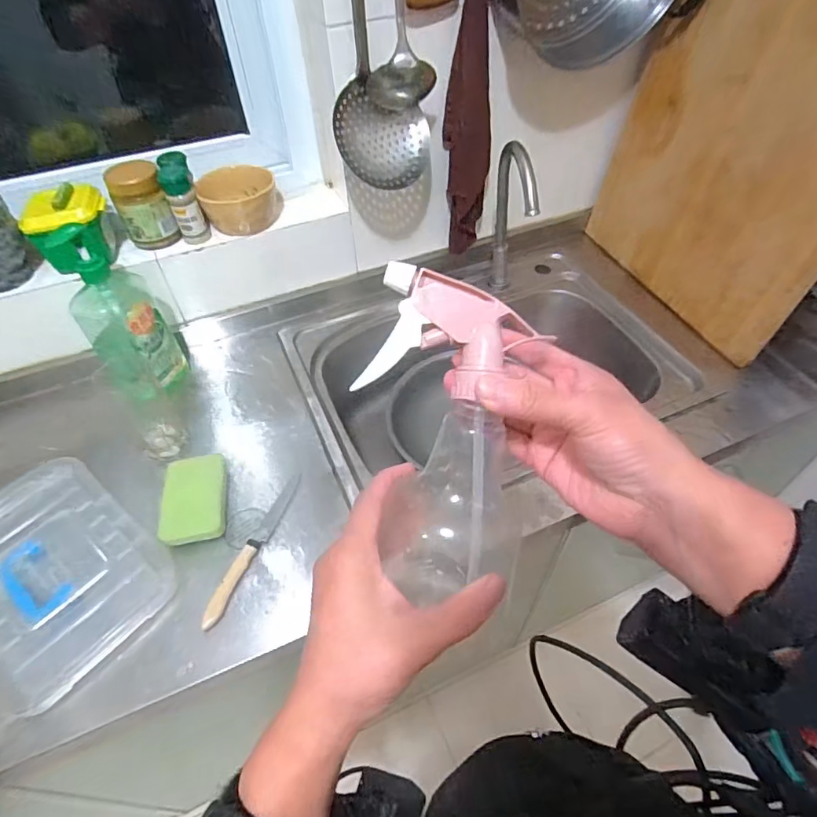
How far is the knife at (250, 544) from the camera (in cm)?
61.7
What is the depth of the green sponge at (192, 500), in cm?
64.8
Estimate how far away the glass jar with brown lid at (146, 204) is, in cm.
74.4
